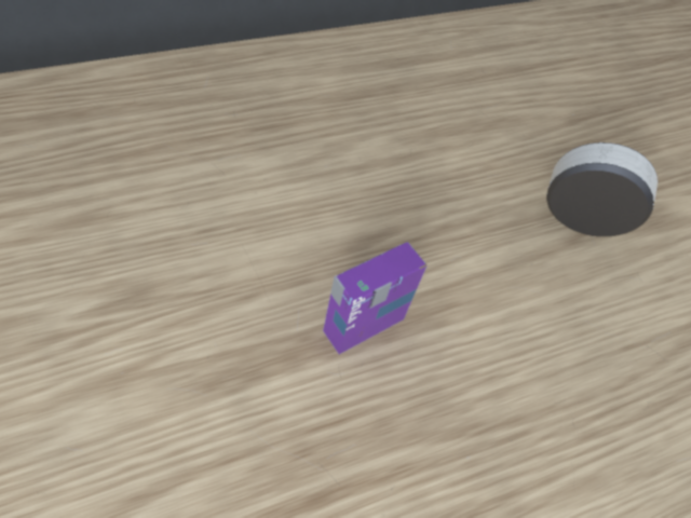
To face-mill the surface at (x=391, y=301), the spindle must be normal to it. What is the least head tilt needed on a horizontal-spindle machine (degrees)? 0 degrees
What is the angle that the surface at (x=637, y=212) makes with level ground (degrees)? 90 degrees
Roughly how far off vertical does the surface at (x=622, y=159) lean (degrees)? 87 degrees
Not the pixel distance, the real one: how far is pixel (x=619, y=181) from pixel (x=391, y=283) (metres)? 0.23 m
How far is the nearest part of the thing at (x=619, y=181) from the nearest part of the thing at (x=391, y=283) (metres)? 0.17 m
